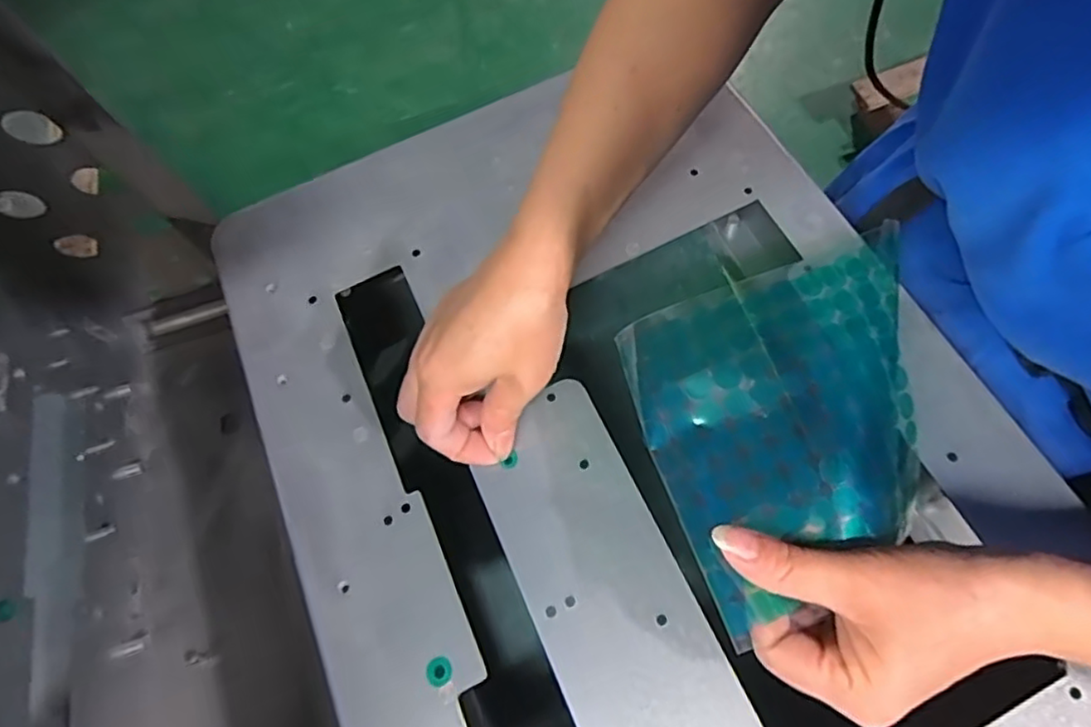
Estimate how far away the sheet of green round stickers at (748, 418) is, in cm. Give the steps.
Edge pixels: (701, 294), (798, 613)
Actual size ≈ 14.6 cm
Size in pixels = √((798 − 701)² + (613 − 294)²) = 333 px
Focal length ≈ 650 px
Depth = focal length × actual size ÷ size in pixels = 650 × 14.6 ÷ 333 = 28.5 cm
